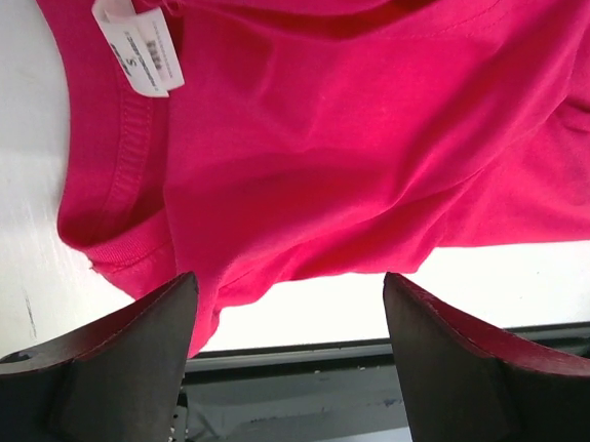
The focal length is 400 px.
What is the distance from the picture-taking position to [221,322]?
250 millimetres

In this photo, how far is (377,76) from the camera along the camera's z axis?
0.16m

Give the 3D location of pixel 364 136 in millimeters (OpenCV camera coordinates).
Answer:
(31, -37, 180)

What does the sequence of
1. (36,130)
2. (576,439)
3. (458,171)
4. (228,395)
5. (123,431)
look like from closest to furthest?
(576,439) < (123,431) < (36,130) < (458,171) < (228,395)

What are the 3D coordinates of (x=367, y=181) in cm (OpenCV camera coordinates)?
(3.4, -1.9, 18.8)

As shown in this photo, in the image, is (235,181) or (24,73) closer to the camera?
(24,73)

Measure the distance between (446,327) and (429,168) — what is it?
11.1 centimetres

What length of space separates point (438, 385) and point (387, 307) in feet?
0.17

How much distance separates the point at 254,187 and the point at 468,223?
0.13m

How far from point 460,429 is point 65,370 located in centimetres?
7.5

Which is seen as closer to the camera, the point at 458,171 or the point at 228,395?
the point at 458,171

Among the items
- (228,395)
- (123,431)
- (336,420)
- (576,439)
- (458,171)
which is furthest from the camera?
(336,420)

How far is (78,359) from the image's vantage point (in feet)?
0.23

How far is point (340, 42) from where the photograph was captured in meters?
0.13

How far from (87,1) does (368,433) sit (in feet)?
1.42

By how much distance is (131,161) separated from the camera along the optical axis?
0.537 feet

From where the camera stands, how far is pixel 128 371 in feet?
0.28

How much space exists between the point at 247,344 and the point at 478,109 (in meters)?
0.20

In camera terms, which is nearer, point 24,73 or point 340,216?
point 24,73

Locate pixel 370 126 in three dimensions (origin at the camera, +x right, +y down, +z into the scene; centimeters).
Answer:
(3.3, -4.1, 17.7)

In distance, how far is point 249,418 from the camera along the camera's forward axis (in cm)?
33.2

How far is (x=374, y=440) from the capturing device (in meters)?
0.43

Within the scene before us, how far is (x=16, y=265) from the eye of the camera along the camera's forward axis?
189 mm
